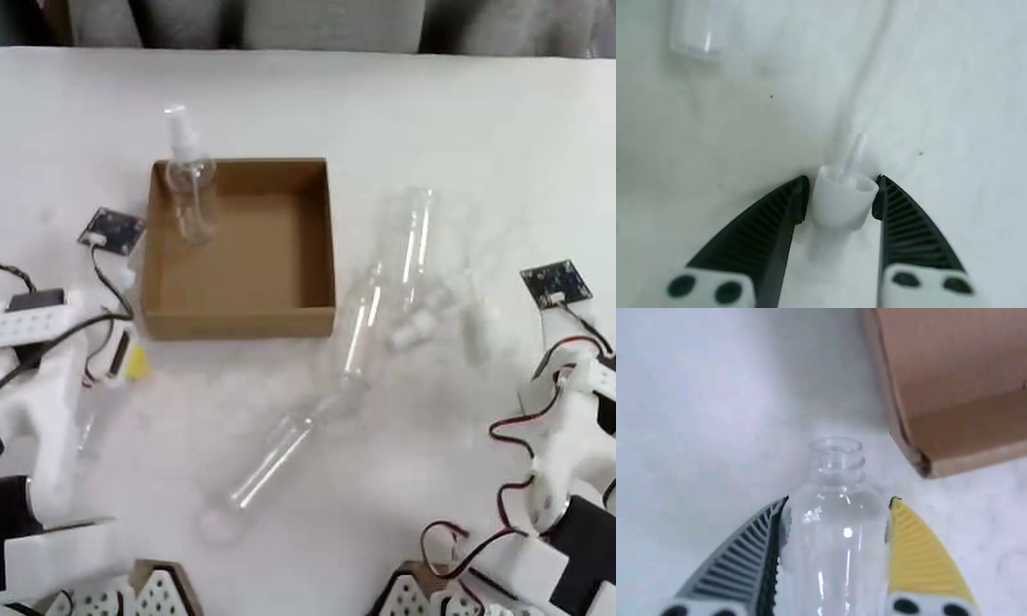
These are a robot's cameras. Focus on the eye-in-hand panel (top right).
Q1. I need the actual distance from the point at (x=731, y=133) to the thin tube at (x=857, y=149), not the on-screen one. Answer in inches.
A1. 2.3 in

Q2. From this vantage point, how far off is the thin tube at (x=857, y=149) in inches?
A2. 5.5 in

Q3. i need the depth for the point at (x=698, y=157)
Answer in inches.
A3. 5.2 in

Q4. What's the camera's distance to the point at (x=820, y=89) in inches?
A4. 5.1 in

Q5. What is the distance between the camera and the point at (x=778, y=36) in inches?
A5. 4.7 in

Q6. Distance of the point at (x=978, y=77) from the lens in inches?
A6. 5.4 in

